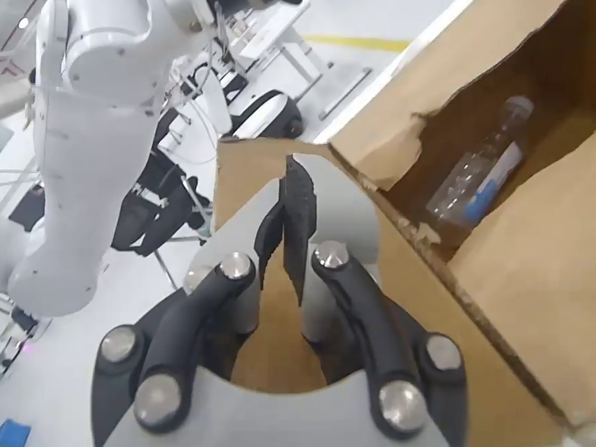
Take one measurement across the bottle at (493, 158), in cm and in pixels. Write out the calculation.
Real span ≈ 15.3 cm
Endpoints: (442, 227), (533, 105)
Span in pixels = √((533 − 442)² + (227 − 105)²) = 152 px
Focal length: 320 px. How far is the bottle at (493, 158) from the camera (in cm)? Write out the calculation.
Distance = focal length × real span / span in pixels = 320 × 15.3 / 152 = 32.2 cm
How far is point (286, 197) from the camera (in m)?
0.120
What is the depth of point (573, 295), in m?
0.119
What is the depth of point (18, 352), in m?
4.365
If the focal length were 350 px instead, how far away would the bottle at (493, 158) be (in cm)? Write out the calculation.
Distance = focal length × real span / span in pixels = 350 × 15.3 / 152 = 35.2 cm
